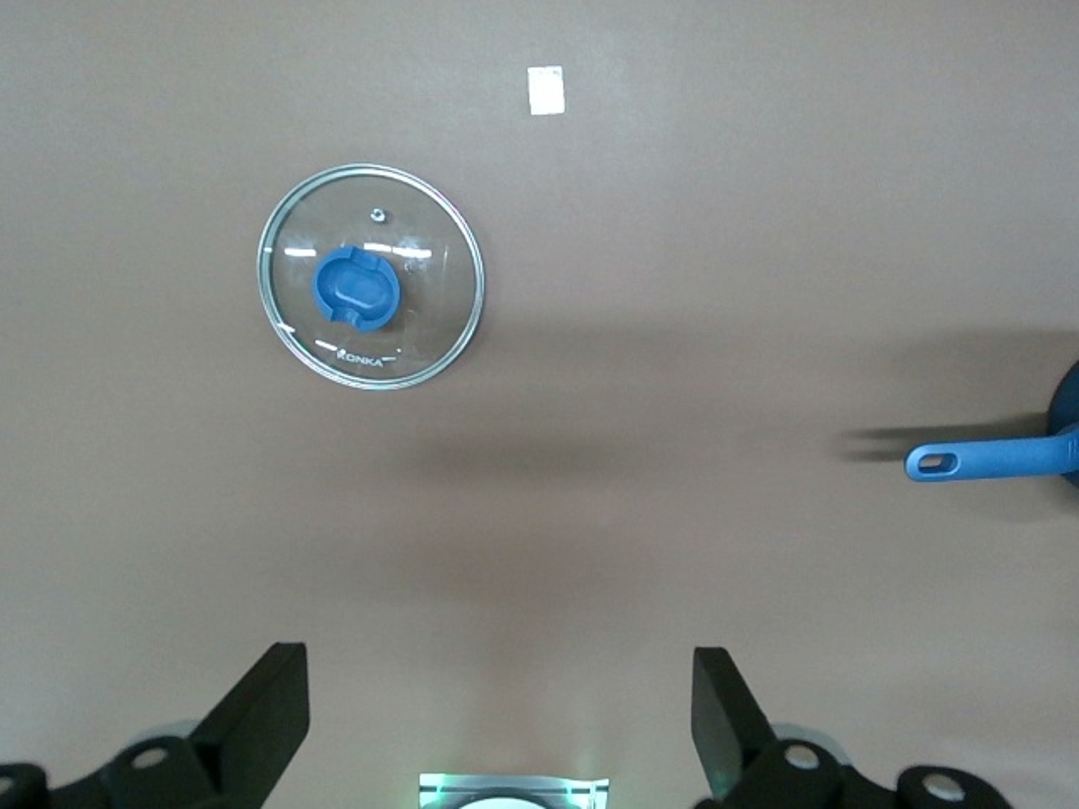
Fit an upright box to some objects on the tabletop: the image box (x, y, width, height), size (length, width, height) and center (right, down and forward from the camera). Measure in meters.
- glass pot lid: [258, 163, 226, 226], [0.170, 0.167, 0.049], [-0.130, -0.089, 0.489] m

